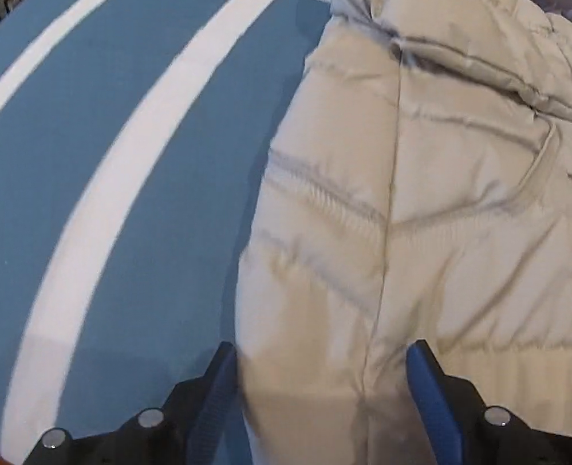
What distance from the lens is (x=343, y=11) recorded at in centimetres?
19.6

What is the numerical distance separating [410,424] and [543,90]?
0.243 m

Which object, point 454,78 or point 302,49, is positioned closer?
point 454,78

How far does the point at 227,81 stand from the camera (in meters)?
0.202

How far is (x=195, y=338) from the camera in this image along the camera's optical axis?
14.2 centimetres

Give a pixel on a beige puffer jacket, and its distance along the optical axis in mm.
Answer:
[498, 245], 137 mm

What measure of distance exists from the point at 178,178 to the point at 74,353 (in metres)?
0.098

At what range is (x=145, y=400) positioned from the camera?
0.420 feet

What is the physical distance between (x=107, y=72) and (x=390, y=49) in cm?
18.4

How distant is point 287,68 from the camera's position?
214 millimetres

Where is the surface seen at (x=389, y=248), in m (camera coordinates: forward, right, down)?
(0.139, 0.042, 0.006)

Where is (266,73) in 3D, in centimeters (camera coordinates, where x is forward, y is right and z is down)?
(20.9, -1.4, -10.2)

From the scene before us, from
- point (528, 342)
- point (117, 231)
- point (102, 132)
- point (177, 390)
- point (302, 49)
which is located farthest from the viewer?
point (302, 49)

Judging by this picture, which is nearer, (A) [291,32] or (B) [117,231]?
(B) [117,231]

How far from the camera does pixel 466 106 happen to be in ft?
0.569

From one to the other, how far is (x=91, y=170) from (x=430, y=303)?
0.585 feet

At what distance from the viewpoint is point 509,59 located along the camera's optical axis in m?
0.185

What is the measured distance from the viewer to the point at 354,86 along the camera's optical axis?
0.172 meters
